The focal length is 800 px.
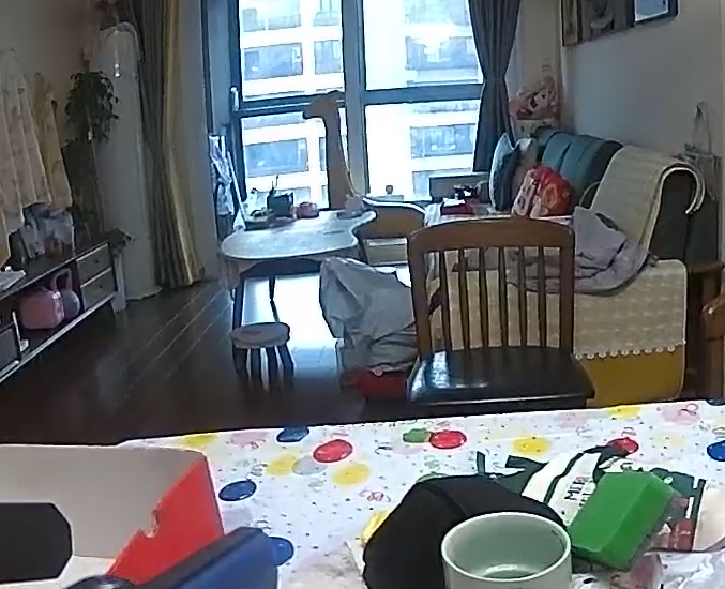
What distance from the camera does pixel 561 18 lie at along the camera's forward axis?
4.43 m

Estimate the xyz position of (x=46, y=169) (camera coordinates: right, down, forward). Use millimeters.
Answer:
(-1759, -689, 4131)

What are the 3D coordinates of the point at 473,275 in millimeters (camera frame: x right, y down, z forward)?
(296, -50, 2127)

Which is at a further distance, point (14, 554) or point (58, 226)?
point (58, 226)

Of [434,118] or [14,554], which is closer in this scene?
[14,554]

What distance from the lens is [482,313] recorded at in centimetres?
212.5

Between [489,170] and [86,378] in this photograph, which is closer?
[86,378]

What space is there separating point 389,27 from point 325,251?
226.4 centimetres

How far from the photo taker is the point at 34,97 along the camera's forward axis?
4.08m

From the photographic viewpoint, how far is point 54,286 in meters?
3.99

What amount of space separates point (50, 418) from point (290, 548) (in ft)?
9.06

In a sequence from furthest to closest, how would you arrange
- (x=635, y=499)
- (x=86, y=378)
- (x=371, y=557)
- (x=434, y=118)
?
(x=434, y=118), (x=86, y=378), (x=371, y=557), (x=635, y=499)

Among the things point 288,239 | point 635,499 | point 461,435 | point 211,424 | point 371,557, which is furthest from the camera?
point 288,239

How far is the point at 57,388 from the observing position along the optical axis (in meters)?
3.46

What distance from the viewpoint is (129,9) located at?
4.79m

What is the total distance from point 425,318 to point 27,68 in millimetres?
3159

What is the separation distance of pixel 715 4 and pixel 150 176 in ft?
12.26

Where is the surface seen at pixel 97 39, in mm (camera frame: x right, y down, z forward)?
(-1725, -1596, 4701)

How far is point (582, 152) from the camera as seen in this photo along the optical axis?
3363 millimetres

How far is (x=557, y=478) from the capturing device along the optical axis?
0.65 meters

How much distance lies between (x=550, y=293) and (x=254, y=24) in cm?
378.7

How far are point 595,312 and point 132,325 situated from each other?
9.806ft

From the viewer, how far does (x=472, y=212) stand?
4.26 meters
